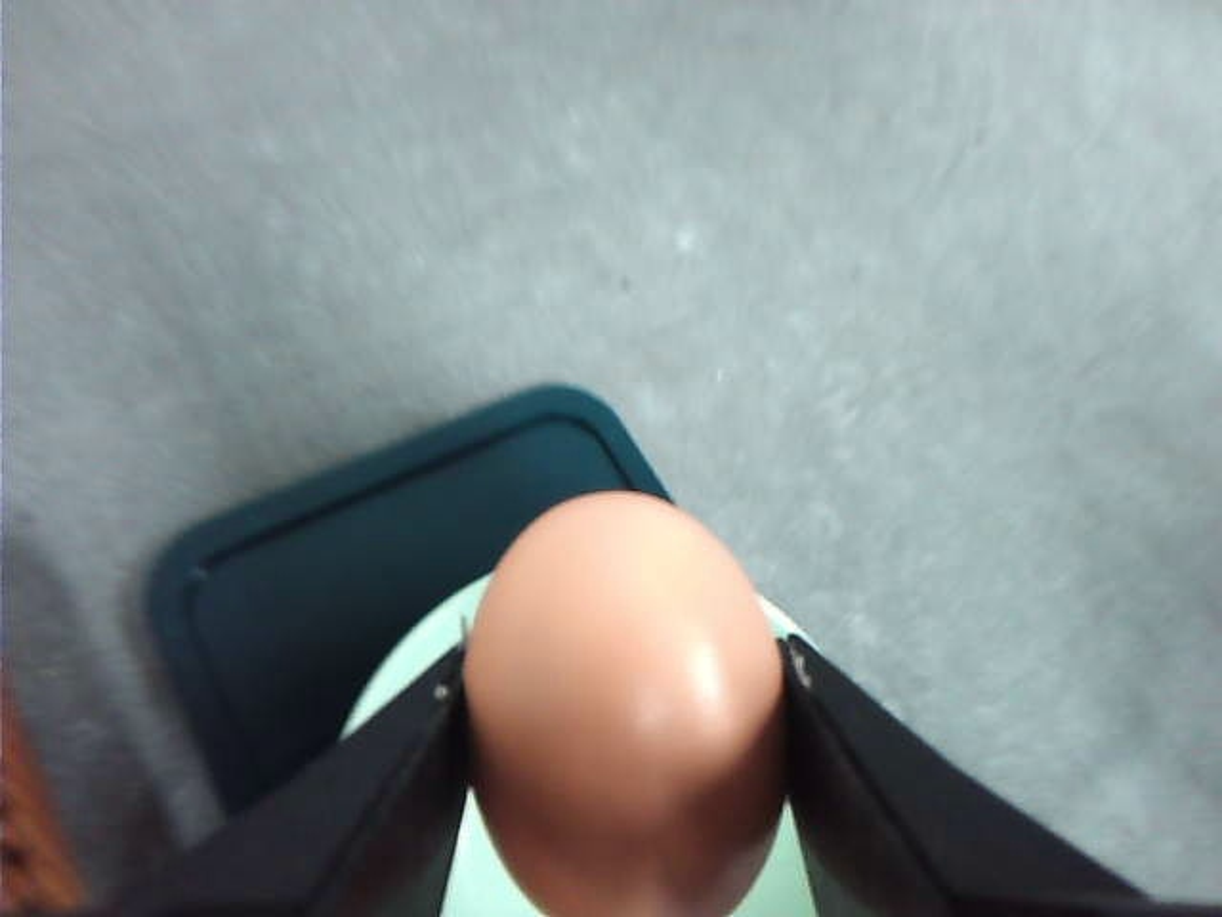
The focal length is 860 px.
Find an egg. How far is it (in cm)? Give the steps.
Pixel: (621, 669)
Endpoints: (469, 708), (782, 699)
Apparent size = √((782 - 469)² + (708 - 699)²) = 313 px
True size ≈ 3.8 cm
Depth = focal length × true size / apparent size = 860 × 3.8 / 313 = 10.4 cm
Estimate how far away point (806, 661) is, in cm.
11.7
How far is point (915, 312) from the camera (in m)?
0.391
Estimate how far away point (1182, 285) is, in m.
0.437
